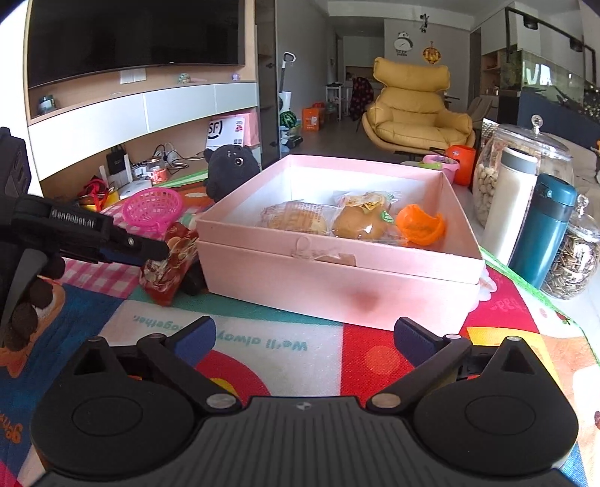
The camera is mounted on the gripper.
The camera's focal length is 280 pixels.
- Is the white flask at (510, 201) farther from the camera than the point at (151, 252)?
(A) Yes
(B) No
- A
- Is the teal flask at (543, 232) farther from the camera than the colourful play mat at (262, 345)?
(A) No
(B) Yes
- B
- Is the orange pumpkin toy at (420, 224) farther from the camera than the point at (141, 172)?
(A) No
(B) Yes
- A
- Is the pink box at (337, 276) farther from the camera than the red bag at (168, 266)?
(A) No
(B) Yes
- A
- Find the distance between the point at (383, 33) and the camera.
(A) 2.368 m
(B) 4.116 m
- B
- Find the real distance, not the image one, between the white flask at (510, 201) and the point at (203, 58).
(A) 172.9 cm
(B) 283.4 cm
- A
